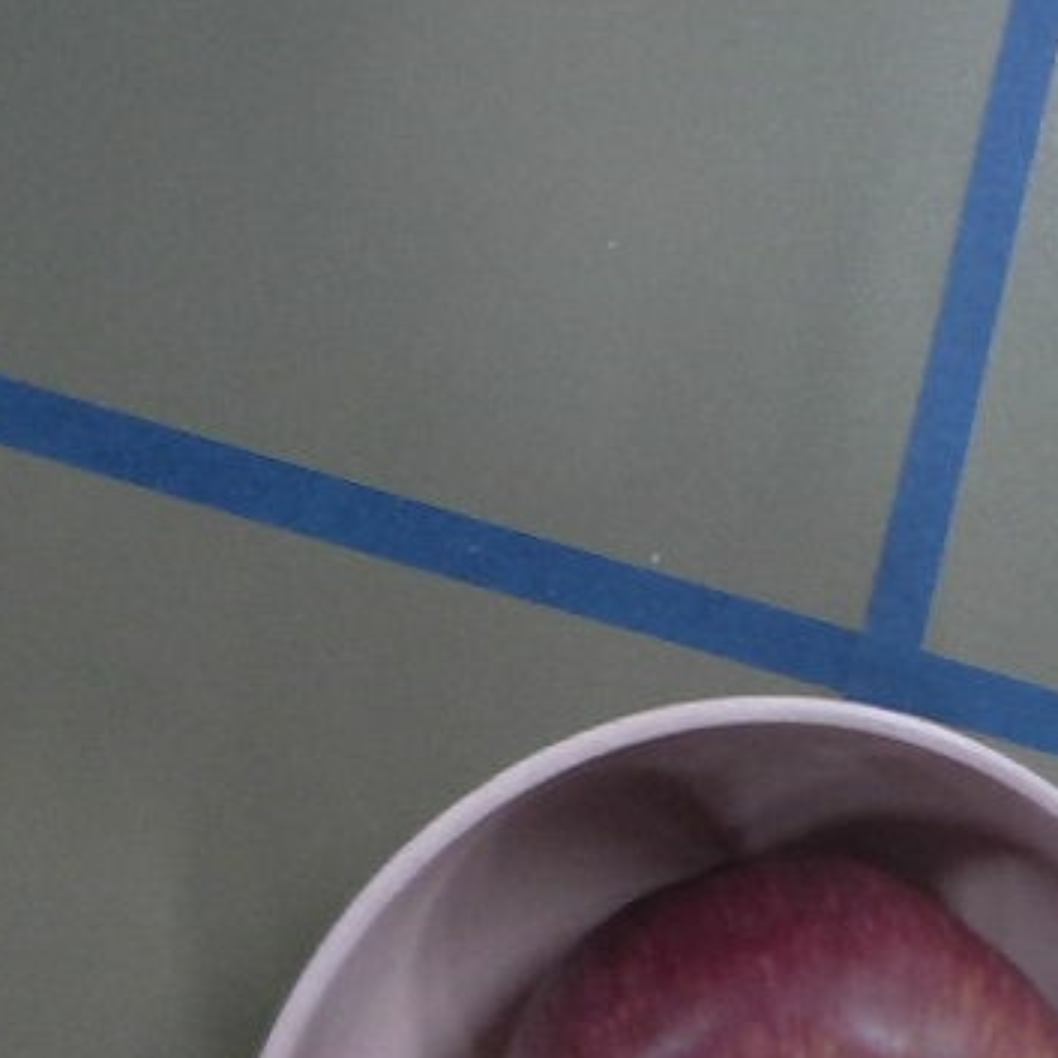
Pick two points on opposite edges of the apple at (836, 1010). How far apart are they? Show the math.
Physical span ≈ 6.7 cm
Edge pixels: (523, 1010), (1050, 1010)
Apparent span = 1050 - 523 = 527 px
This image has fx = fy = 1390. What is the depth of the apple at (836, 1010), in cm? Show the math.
Depth = focal length · physical span / apparent span = 1390 · 6.7 / 527 = 17.7 cm
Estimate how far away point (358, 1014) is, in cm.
17.8
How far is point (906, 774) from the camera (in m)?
0.19
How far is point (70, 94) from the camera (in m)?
0.22
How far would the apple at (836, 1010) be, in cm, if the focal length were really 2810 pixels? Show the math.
Depth = focal length · physical span / apparent span = 2810 · 6.7 / 527 = 35.7 cm
